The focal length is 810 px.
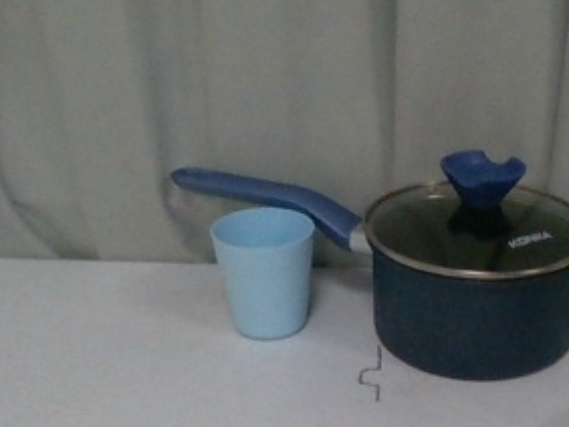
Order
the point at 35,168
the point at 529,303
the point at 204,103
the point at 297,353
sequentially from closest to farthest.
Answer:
the point at 529,303
the point at 297,353
the point at 204,103
the point at 35,168

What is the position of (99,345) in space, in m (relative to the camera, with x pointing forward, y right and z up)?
(0.631, -0.139, -0.102)

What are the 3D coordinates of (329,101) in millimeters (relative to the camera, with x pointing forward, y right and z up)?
(645, 37, 85)

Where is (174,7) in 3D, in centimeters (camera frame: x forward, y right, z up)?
(63.9, -7.8, 15.0)

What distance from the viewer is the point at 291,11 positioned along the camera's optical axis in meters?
0.617

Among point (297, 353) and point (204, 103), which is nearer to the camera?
point (297, 353)

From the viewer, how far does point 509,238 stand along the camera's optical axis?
55.1cm

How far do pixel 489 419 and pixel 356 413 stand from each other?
0.294 ft

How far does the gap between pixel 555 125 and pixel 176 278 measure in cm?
34.5

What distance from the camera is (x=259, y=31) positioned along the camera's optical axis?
625mm

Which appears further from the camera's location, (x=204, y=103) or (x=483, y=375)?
(x=204, y=103)

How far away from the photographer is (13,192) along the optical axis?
2.412ft

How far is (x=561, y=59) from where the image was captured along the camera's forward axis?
60.2 centimetres

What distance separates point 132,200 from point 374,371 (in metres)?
0.268

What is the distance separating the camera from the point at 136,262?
2.475 feet

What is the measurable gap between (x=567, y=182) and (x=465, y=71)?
127 mm

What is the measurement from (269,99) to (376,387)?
23.9 centimetres

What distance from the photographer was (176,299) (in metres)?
0.691

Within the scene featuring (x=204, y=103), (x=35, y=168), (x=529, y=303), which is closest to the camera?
(x=529, y=303)

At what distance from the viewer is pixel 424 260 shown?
533 millimetres

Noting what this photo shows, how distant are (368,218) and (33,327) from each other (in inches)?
11.00

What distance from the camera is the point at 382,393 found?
54.8 centimetres
